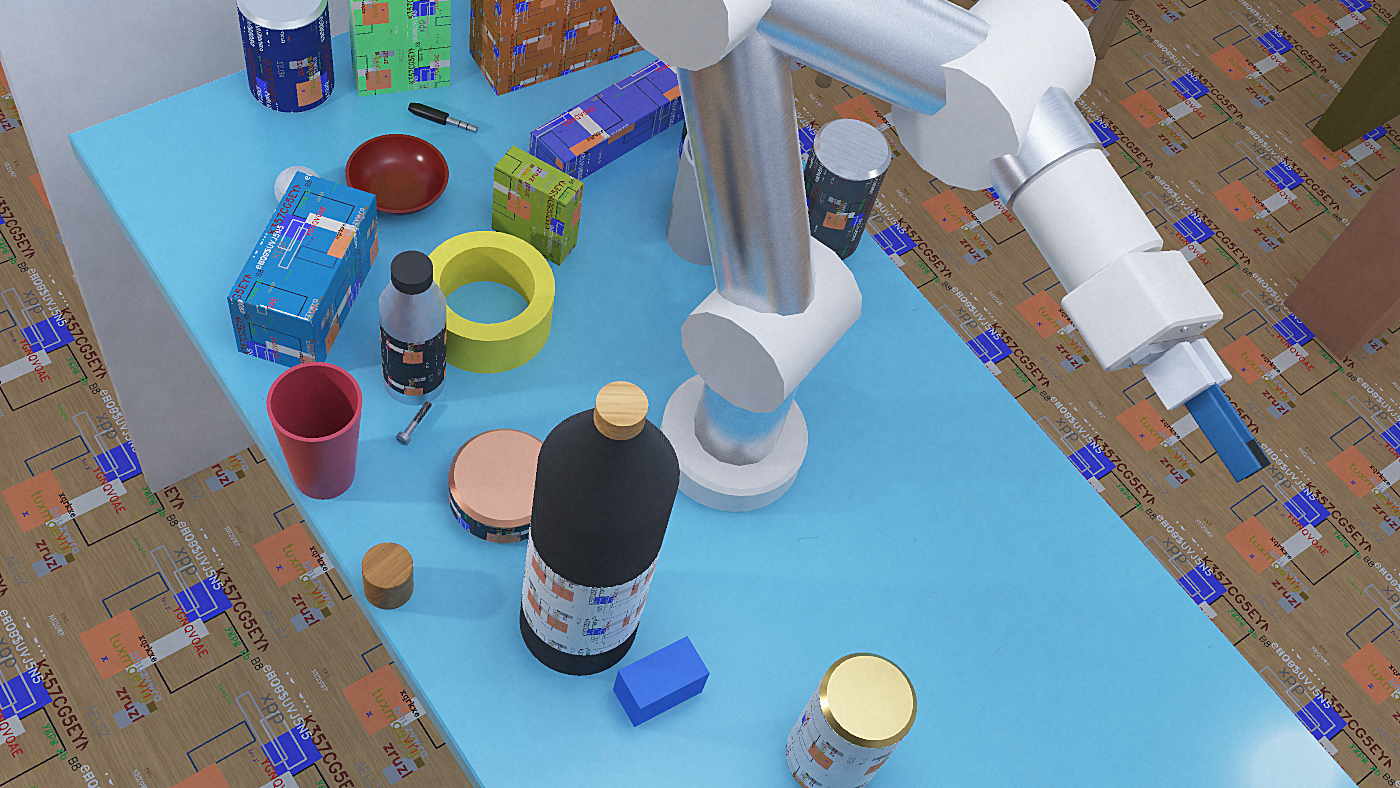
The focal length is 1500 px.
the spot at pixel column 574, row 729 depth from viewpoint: 107.0 centimetres
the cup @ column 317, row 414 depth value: 111.9 centimetres
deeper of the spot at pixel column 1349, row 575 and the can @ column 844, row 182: the spot at pixel column 1349, row 575
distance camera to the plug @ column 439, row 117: 133.5 centimetres
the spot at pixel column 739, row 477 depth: 115.8 centimetres
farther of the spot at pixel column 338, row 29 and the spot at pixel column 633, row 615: the spot at pixel column 338, row 29
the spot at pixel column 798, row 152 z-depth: 94.5 centimetres
